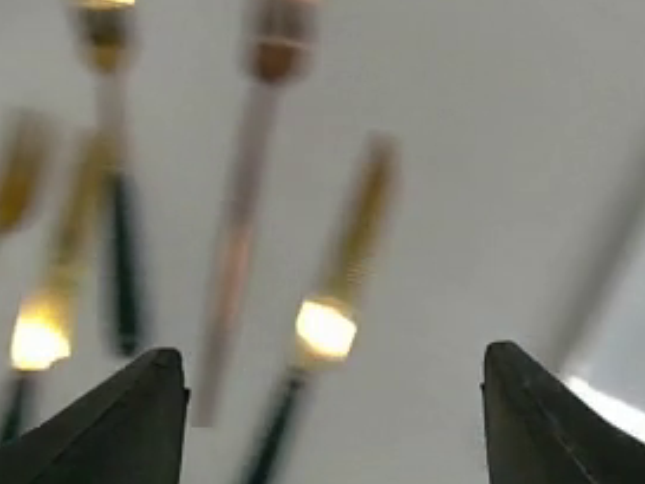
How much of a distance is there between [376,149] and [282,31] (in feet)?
0.234

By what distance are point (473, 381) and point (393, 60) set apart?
149 millimetres

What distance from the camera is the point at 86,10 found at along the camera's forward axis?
0.447 m

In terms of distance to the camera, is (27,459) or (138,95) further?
(138,95)

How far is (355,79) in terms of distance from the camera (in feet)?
1.391

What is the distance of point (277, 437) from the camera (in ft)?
1.276

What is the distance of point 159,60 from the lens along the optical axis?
1.433ft

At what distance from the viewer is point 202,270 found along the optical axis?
41.1 centimetres

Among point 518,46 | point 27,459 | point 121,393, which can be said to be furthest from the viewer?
point 518,46

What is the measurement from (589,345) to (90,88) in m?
0.252

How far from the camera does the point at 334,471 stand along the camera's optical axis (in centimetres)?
38.5

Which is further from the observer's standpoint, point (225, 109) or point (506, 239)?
point (225, 109)

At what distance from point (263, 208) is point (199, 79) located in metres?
0.070

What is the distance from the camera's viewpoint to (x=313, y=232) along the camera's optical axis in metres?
0.409

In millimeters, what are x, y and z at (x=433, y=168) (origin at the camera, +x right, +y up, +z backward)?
(49, 32, -410)

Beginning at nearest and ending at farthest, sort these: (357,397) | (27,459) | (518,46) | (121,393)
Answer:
(27,459)
(121,393)
(357,397)
(518,46)

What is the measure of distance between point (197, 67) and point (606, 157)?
0.189 metres

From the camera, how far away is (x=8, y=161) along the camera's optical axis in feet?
1.420

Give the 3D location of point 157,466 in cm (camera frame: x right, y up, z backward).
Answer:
(-2.3, -3.1, -12.9)

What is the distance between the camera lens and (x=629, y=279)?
384mm

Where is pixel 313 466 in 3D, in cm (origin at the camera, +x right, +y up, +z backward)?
(-0.4, -9.3, -38.6)

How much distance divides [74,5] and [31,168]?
0.082 meters

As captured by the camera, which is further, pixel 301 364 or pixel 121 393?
pixel 301 364
